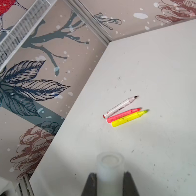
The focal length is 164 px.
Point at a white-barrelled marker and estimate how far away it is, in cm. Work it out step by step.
Location: (120, 106)
Opposite edges: (103, 117), (138, 95)
Size in the image = sqrt((138 - 103)^2 + (117 - 95)^2) = 41 px
Real size: about 12.9 cm
Depth = focal length * real size / size in the image = 164 * 12.9 / 41 = 51.6 cm
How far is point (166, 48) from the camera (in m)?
0.522
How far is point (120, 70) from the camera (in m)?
0.641
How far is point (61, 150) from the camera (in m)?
0.625
